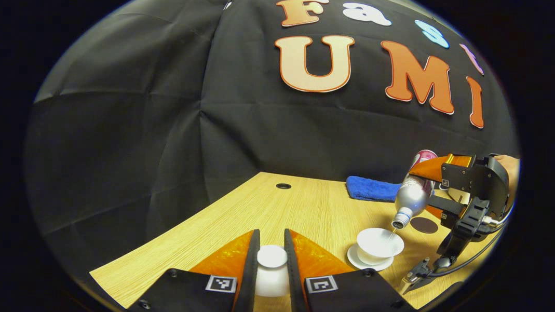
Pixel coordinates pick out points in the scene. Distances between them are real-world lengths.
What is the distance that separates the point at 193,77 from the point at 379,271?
87.0cm

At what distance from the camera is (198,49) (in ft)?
1.695

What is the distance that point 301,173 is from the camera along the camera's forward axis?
0.699m

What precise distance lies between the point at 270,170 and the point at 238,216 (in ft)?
1.253

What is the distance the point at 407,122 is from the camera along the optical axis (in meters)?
0.498

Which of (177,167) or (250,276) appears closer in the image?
(250,276)

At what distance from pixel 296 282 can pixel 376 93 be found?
68.1cm

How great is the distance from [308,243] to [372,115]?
611mm

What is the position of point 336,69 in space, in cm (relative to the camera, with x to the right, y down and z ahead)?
(23.3, -38.6, 54.4)

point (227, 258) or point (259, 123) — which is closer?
point (227, 258)

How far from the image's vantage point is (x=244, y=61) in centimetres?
61.4

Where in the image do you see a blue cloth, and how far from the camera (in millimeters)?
[372,188], 535 millimeters

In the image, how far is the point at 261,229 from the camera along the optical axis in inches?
12.59

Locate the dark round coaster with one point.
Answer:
(424,225)

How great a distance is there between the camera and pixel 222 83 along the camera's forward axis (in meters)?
0.631

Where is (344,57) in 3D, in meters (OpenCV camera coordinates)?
(0.272, -0.447, 0.510)

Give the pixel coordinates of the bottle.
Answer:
[413, 194]

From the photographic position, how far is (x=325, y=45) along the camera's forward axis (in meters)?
0.524

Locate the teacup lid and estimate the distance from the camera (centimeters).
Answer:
(271, 271), 8.5 centimeters

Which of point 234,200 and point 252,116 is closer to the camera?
point 234,200

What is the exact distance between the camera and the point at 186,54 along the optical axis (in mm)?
470
